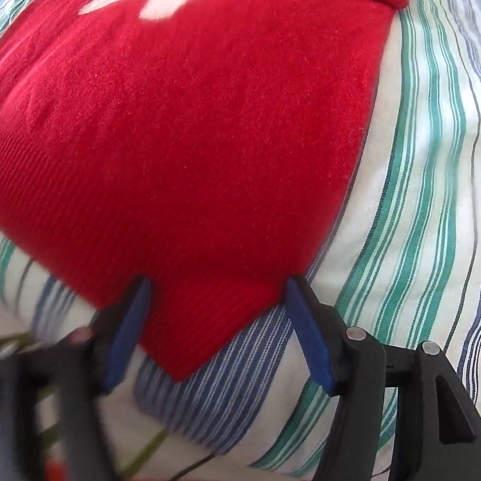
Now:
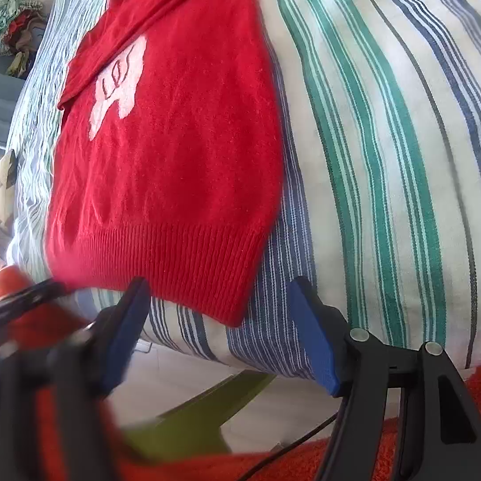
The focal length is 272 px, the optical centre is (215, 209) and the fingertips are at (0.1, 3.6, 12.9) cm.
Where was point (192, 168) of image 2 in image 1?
[207, 164]
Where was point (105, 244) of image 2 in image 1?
[21, 163]
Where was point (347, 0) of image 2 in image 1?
[462, 131]
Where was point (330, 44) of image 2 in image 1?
[427, 158]
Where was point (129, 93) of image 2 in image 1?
[172, 0]
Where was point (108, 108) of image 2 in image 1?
out of view
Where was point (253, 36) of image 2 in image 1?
[368, 79]
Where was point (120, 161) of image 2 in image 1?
[101, 62]
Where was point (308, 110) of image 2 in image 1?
[372, 208]
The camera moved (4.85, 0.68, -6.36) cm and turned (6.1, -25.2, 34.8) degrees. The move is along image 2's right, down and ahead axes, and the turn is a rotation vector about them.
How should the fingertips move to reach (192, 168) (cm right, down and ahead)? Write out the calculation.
In image 1: (207, 164)
Lens distortion: small
With the camera's turn undone = (207, 164) rotated by (-6.1, 25.2, -34.8) degrees = (307, 166)
Parallax in x = 307 - 192 = 115 px
Pixels from centre = 307 - 215 = 92 px
Depth = (focal length * move right - pixels from centre * move ahead) / parallax = (272 * 4.85 - 92 * (-6.36)) / 115 = (1319.2 - (-585.12)) / 115 = 1904.32 / 115 = 16.6 cm
Right of the camera = (x - centre x) * depth / focal length = (192 - 215) * 16.6 / 272 = -1.4 cm
Down from the camera = (y - centre y) * depth / focal length = (168 - 209) * 16.6 / 272 = -2.5 cm
From the fingertips = (right, down, depth) - fingertips = (-1.4, -2.5, 16.6) - (0.1, 3.6, 12.9) = (-1.5, -6.1, 3.7) cm
Between the fingers? no
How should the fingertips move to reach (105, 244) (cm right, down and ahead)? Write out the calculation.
In image 1: (21, 163)
Lens distortion: too large to triangulate
Depth: about 21.9 cm
Right of the camera: about -9.4 cm
Down from the camera: about 3.0 cm
From the fingertips = (right, down, depth) - fingertips = (-9.4, 3.0, 21.9) - (0.1, 3.6, 12.9) = (-9.5, -0.6, 9.0) cm
Between the fingers? no
